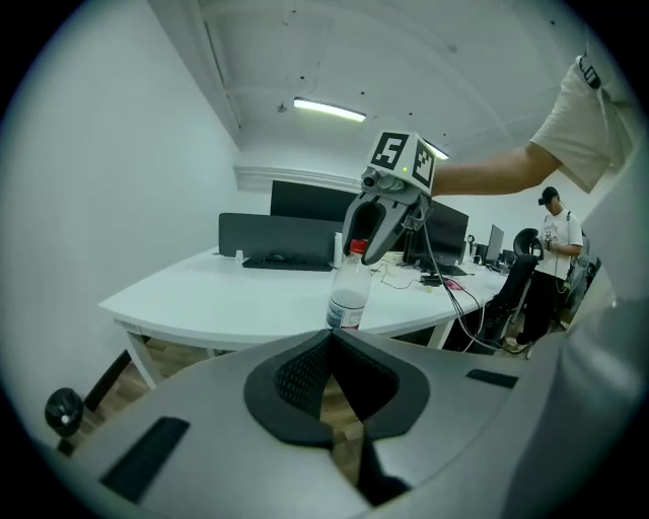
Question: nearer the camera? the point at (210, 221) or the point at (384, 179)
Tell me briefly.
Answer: The point at (384, 179), by the look of it.

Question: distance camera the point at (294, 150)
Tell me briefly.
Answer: It's roughly 2.99 meters from the lens.

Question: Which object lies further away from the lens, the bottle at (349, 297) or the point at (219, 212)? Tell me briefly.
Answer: It's the point at (219, 212).

